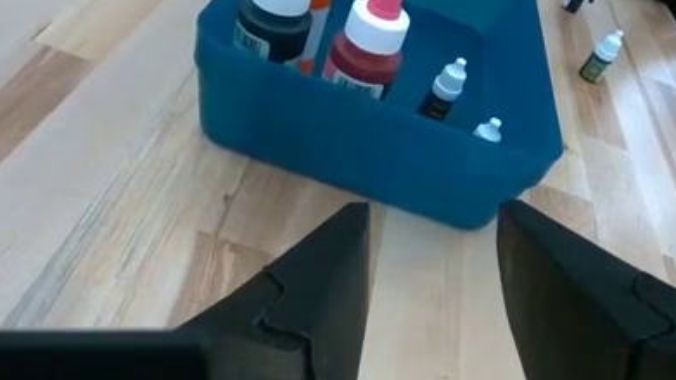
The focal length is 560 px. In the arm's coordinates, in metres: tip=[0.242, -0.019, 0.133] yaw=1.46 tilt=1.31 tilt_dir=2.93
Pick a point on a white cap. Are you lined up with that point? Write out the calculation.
White cap: at (377, 33)
Going straight down, the gripper lands: below the image
Gap right in the image ≈ -0.003 m
Gap up in the image ≈ 0.150 m
Image right, in the arm's axes = (cos(yaw), sin(yaw)) = (cos(1.46), sin(1.46)) = (0.111, 0.994)
Image up, in the arm's axes = (-sin(yaw), cos(yaw)) = (-0.994, 0.111)
Move = gap right * image right + gap up * image up = -0.003 * (0.111, 0.994) + 0.150 * (-0.994, 0.111) = (-0.149, 0.014) m
New position = tip + move = (0.242, -0.019) + (-0.149, 0.014) = (0.093, -0.005) m
Distance to move = sqrt((-0.149)^2 + 0.014^2) = 0.150 m
Lined up (within 0.02 m)? 0.150 >= 0.02, so no
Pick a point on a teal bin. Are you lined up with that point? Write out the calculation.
Teal bin: at (351, 140)
Going straight down, the gripper lands: below the image
Gap right in the image ≈ 0.004 m
Gap up in the image ≈ 0.144 m
Image right, in the arm's axes = (cos(yaw), sin(yaw)) = (cos(1.46), sin(1.46)) = (0.111, 0.994)
Image up, in the arm's axes = (-sin(yaw), cos(yaw)) = (-0.994, 0.111)
Move = gap right * image right + gap up * image up = 0.004 * (0.111, 0.994) + 0.144 * (-0.994, 0.111) = (-0.143, 0.020) m
New position = tip + move = (0.242, -0.019) + (-0.143, 0.020) = (0.099, 0.001) m
Distance to move = sqrt((-0.143)^2 + 0.020^2) = 0.144 m
Lined up (within 0.02 m)? 0.144 >= 0.02, so no
